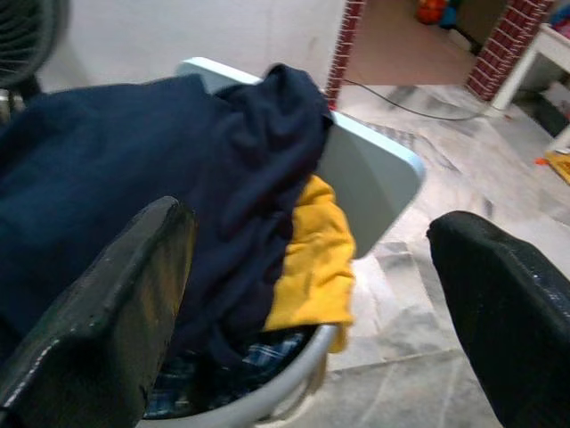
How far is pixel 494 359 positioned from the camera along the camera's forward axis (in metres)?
0.07

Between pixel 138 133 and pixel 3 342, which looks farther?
pixel 138 133

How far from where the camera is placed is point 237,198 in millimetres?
301

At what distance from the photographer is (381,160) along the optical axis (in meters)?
0.43

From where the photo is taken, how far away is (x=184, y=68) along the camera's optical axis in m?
0.51

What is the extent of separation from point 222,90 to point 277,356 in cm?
26.8

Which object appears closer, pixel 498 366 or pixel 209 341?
pixel 498 366

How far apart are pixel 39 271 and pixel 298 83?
273 millimetres

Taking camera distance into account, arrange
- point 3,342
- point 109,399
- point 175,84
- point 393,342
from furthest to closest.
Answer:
point 393,342
point 175,84
point 3,342
point 109,399

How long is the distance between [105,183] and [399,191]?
12.91 inches

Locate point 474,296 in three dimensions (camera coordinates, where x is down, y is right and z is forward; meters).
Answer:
(0.019, 0.042, 0.079)

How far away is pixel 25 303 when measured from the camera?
0.22 meters

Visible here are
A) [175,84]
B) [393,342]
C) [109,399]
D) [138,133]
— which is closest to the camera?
[109,399]

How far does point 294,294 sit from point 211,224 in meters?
0.12

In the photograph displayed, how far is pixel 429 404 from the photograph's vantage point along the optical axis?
85.9cm

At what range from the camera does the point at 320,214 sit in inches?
15.41

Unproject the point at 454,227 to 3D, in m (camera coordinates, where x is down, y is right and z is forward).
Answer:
(0.004, 0.042, 0.088)

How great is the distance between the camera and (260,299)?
0.32 meters

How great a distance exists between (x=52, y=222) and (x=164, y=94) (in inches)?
6.16

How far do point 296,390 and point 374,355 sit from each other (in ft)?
2.26

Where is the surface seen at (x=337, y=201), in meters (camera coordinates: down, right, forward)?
(-0.012, 0.073, 0.490)

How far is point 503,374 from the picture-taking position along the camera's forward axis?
0.07m

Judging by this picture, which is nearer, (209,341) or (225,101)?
(209,341)
